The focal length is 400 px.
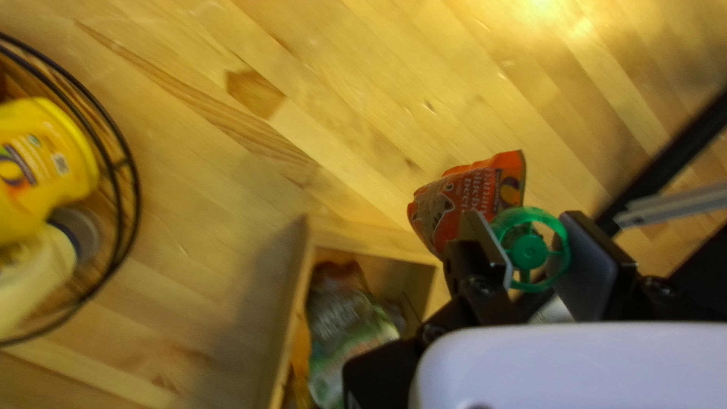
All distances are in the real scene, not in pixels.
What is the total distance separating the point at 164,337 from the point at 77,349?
7.7 centimetres

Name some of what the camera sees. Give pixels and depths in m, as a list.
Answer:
- green-and-white pouch (344, 325): 0.309 m
- orange pouch (473, 192): 0.206 m
- crate (364, 236): 0.354 m

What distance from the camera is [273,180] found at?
352 millimetres

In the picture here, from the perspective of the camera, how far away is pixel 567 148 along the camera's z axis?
40.3 cm

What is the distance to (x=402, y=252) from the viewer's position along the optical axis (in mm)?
344

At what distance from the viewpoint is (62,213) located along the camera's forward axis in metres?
0.284

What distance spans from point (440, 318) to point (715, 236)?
57.0 cm

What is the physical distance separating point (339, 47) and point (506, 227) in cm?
23.1

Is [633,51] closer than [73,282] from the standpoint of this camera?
No

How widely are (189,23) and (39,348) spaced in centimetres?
32.1

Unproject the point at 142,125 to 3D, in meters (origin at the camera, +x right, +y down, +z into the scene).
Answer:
(-0.173, -0.068, 0.314)

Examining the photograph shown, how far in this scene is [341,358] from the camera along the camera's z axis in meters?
0.286

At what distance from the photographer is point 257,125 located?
332mm

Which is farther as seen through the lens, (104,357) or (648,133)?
(648,133)

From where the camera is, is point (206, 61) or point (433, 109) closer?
point (206, 61)

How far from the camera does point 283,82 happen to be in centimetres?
32.4

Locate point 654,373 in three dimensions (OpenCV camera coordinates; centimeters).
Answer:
(5.2, 2.9, 7.1)

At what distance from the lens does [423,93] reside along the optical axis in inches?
13.84
